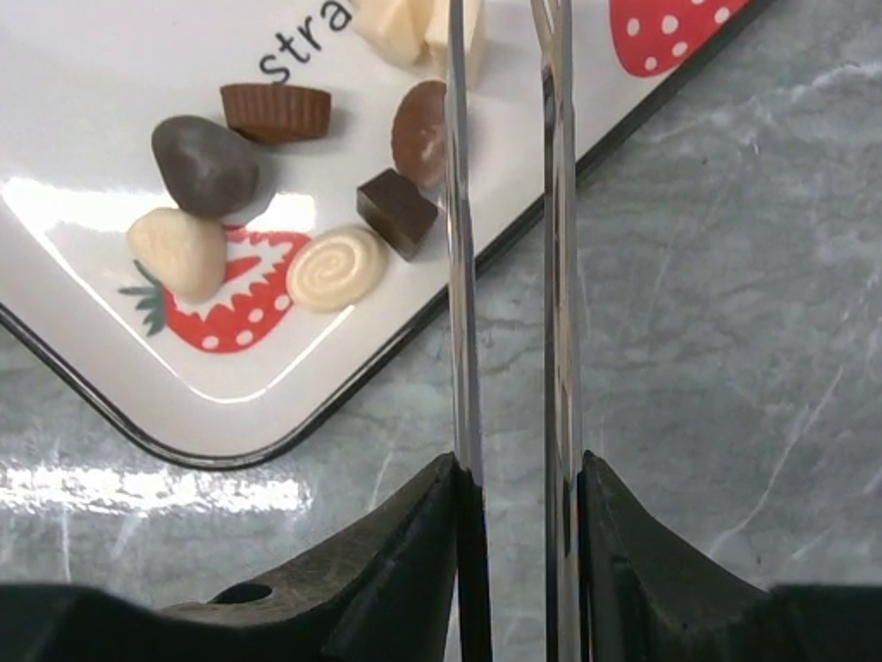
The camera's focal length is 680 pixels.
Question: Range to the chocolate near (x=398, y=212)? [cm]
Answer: In camera coordinates, the chocolate near (x=398, y=212) has a depth of 23.1 cm.

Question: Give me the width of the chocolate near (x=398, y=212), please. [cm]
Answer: The physical width of the chocolate near (x=398, y=212) comes out to 2.6 cm.

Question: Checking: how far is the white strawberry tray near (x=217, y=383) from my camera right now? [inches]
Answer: From the viewpoint of this photo, the white strawberry tray near (x=217, y=383) is 9.9 in away.

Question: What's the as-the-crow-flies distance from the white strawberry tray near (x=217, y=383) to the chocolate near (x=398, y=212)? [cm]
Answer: A straight line from the white strawberry tray near (x=217, y=383) to the chocolate near (x=398, y=212) would be 9.4 cm long.

